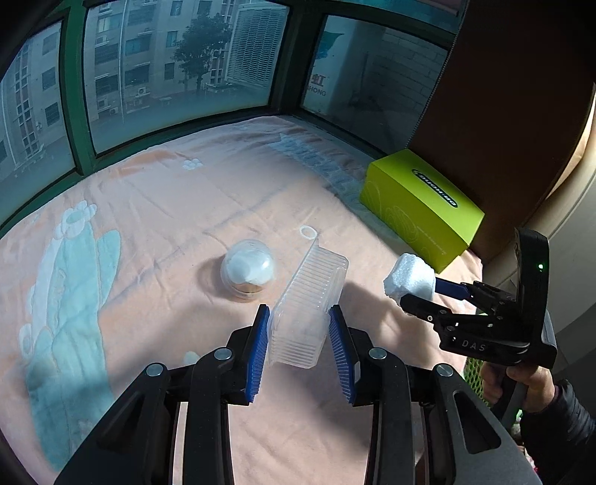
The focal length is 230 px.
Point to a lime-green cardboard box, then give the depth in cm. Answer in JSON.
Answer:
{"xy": [421, 213], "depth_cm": 31.7}

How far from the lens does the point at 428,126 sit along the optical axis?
1.153ft

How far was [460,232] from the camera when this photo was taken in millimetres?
281

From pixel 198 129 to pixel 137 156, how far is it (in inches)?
7.52

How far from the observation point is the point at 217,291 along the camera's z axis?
250 millimetres

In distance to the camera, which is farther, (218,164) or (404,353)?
(218,164)

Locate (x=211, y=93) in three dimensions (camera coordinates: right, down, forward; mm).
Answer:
(-233, -433, 479)

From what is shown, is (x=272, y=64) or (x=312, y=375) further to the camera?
(x=272, y=64)

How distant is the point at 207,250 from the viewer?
282mm

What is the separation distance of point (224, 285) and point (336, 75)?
35.72 inches

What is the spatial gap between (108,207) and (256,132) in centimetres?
39.5

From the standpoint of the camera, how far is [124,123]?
0.352 meters

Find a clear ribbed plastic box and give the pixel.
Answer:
(309,310)

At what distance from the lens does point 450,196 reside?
0.328 meters

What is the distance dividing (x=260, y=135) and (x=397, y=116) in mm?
635

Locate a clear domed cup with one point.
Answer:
(248,271)

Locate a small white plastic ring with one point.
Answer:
(308, 232)

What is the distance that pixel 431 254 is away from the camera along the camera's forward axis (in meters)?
0.336

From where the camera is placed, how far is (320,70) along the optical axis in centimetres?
72.6

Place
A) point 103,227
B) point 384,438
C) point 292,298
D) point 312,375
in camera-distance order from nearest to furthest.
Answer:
1. point 384,438
2. point 292,298
3. point 312,375
4. point 103,227

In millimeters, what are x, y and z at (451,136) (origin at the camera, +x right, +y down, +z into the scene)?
(300, -228, 328)

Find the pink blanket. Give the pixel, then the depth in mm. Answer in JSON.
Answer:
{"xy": [168, 209], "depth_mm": 310}
